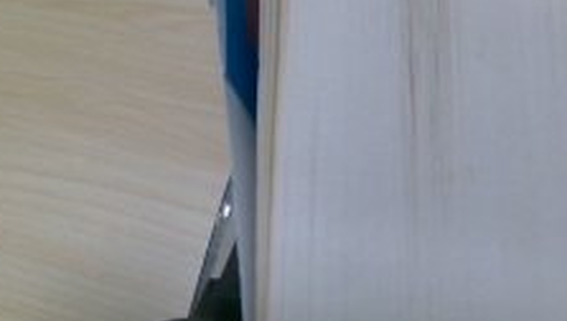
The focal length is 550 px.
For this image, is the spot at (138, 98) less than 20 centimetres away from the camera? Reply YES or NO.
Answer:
NO
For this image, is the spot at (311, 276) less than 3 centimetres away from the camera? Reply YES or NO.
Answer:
NO
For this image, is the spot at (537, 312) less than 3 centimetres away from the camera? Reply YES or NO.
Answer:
NO
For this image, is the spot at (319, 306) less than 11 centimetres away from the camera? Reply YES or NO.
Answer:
YES
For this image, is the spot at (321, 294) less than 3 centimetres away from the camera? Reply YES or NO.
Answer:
NO
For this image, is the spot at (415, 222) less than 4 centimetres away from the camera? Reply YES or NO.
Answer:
NO
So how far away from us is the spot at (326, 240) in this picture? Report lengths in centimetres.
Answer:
About 6.5 centimetres
